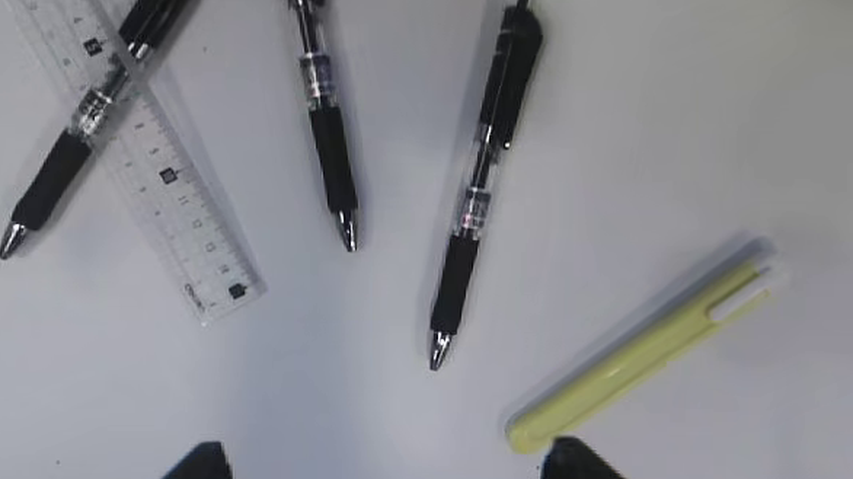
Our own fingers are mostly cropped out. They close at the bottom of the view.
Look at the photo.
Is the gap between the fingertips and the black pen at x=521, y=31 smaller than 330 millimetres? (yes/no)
yes

